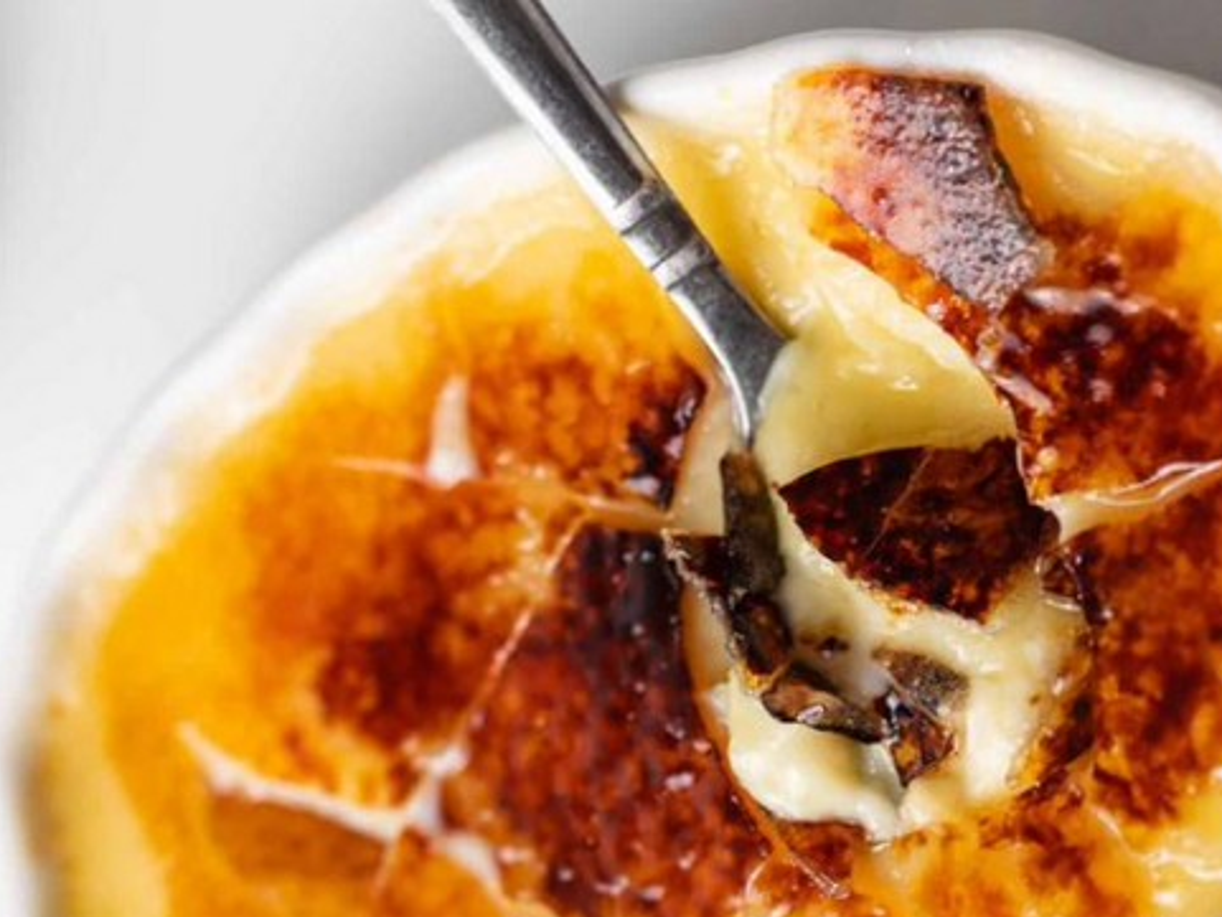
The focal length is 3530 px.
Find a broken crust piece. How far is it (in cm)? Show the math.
Position in the image: (926, 522)
Endpoints: (783, 501), (1053, 539)
Apparent size = sqrt((1053 - 783)^2 + (539 - 501)^2) = 273 px
True size: about 2.1 cm
Depth = focal length * true size / apparent size = 3530 * 2.1 / 273 = 27.2 cm
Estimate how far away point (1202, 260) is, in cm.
26.2
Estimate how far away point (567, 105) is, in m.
0.277
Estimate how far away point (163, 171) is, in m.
0.330
